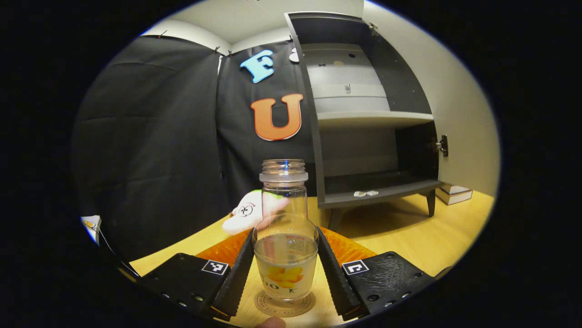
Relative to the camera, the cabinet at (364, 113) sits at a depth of 24.7 cm.
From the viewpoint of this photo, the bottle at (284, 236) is 9.8 cm away.
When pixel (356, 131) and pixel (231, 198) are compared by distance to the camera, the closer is pixel (356, 131).
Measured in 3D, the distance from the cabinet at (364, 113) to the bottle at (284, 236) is 27.8 cm.
